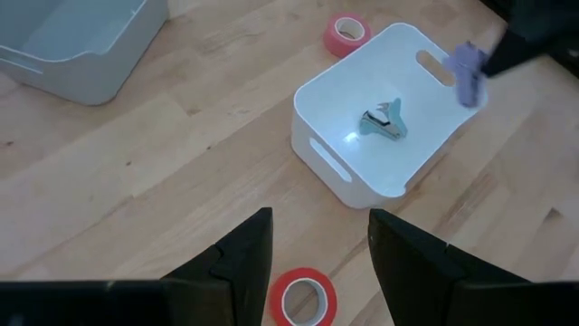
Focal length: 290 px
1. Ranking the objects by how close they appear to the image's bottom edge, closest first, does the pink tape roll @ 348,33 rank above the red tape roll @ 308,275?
No
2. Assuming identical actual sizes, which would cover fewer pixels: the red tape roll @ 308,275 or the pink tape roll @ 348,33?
The pink tape roll
